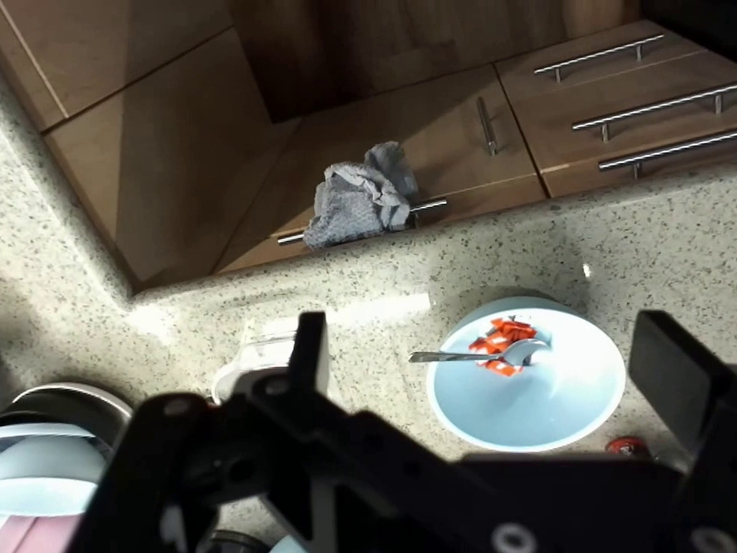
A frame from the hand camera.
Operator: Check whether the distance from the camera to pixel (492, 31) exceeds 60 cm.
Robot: yes
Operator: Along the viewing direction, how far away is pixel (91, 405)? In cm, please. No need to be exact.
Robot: 66
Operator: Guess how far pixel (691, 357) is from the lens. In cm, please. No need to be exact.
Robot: 13
